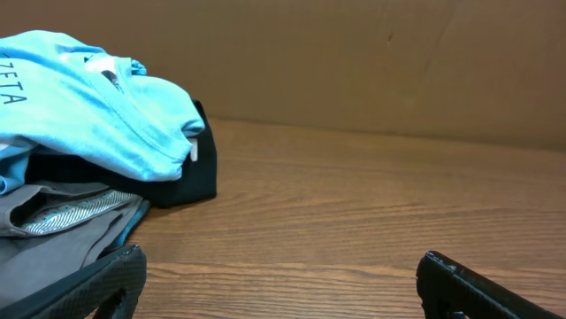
* **the light blue T-shirt at pixel [87, 109] left/right of gripper:** left
* **side shift to align with the dark cloth at pixel [65, 168] (millimetres):** left: 207
